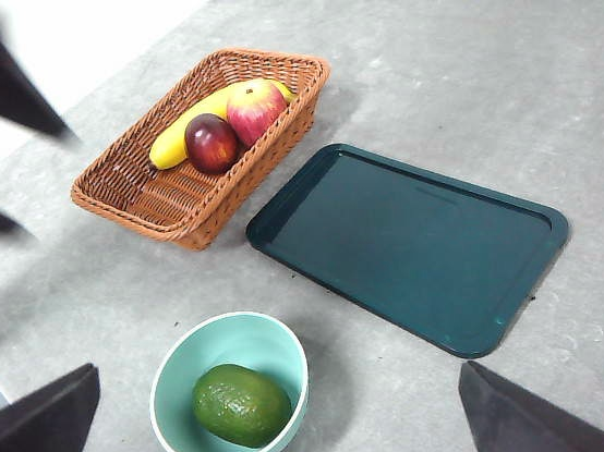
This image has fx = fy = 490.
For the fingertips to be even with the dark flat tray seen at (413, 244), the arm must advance 31.8 cm.
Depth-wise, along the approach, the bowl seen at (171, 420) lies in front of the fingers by 18.7 cm.
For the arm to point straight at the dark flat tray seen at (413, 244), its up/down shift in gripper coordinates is 7.7 cm down.
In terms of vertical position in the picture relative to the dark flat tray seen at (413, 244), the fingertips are further down.
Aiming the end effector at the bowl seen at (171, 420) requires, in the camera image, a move down.
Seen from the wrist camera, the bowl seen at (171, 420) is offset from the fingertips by 7.8 cm left.
